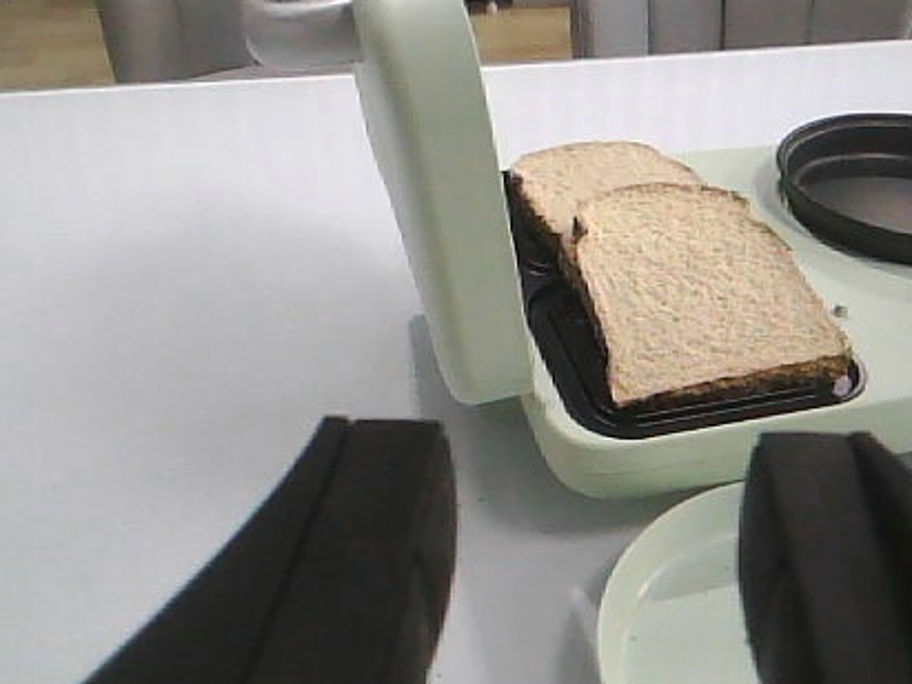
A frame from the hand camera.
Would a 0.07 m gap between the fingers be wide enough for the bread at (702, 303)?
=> nope
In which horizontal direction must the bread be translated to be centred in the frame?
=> left
